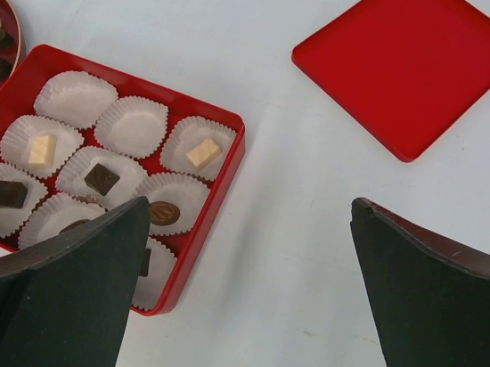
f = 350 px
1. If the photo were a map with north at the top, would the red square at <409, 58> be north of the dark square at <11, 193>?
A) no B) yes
B
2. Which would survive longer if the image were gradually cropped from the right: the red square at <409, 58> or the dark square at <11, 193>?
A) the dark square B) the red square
A
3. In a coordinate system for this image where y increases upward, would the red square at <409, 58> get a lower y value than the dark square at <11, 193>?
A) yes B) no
B
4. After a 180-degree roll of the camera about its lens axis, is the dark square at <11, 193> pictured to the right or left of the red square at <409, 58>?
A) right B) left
A
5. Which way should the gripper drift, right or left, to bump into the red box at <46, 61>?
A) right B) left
B
